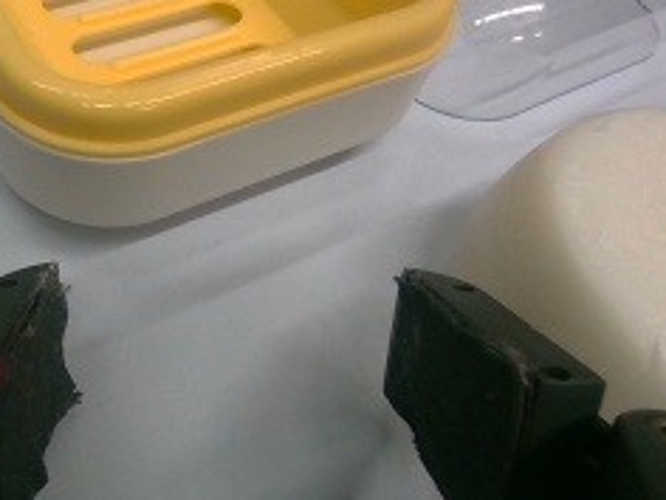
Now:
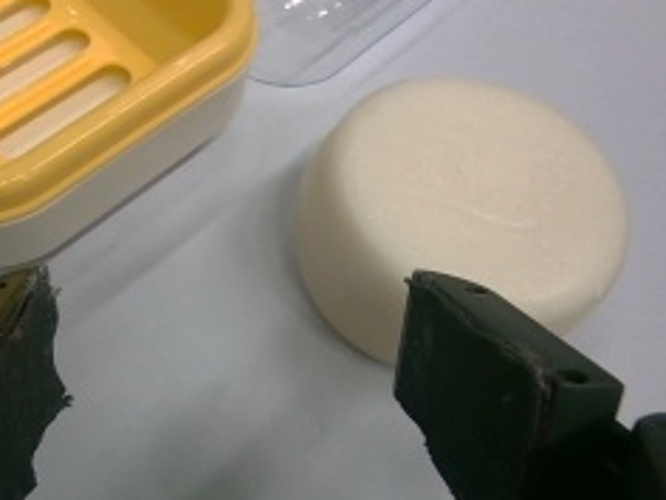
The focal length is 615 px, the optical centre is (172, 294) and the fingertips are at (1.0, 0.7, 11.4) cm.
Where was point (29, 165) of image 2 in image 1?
[159, 93]
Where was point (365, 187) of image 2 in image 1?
[586, 213]
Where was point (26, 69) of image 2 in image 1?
[162, 35]
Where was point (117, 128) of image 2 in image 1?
[266, 84]
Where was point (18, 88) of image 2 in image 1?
[151, 47]
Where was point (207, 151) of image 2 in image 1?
[353, 162]
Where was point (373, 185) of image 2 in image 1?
[599, 212]
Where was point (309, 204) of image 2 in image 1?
[489, 227]
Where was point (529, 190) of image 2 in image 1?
out of view
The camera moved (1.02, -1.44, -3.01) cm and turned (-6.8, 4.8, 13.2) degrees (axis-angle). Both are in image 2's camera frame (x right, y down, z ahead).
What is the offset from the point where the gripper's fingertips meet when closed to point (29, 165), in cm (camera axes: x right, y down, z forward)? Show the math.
In image 1: (159, 93)
Lens distortion: small
With the camera's turn undone = (159, 93) rotated by (6.8, -4.8, -13.2) degrees = (49, 22)
Disparity in y = 22 − 165 = -143 px
Pixels from centre = 22 − 294 = -272 px
Depth = (focal length × move down − pixels from centre × move ahead) / disparity = (615 × (-1.44) − (-272) × (-3.01)) / (-143) = (-885.6 − 818.72) / (-143) = -1704.32 / (-143) = 11.9 cm
Right of the camera = (x − centre x) × depth / focal length = (29 − 172) × 11.9 / 615 = -2.8 cm
Down from the camera = (y − centre y) × depth / focal length = (165 − 294) × 11.9 / 615 = -2.5 cm
Offset = (right, down, depth) − fingertips = (-2.8, -2.5, 11.9) − (1.0, 0.7, 11.4) = (-3.8, -3.2, 0.5) cm
If I closed now, would that point be between the fingertips? no
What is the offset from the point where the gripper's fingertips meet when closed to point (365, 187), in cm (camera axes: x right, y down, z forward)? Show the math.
In image 1: (586, 213)
Lens distortion: small
With the camera's turn undone = (586, 213) rotated by (6.8, -4.8, -13.2) degrees = (490, 58)
Disparity in y = 58 − 187 = -129 px
Pixels from centre = 58 − 294 = -236 px
Depth = (focal length × move down − pixels from centre × move ahead) / disparity = (615 × (-1.44) − (-236) × (-3.01)) / (-129) = (-885.6 − 710.36) / (-129) = -1595.96 / (-129) = 12.4 cm
Right of the camera = (x − centre x) × depth / focal length = (365 − 172) × 12.4 / 615 = 3.9 cm
Down from the camera = (y − centre y) × depth / focal length = (187 − 294) × 12.4 / 615 = -2.2 cm
Offset = (right, down, depth) − fingertips = (3.9, -2.2, 12.4) − (1.0, 0.7, 11.4) = (2.9, -2.9, 1.0) cm
If I closed now, would that point be between the fingertips? no
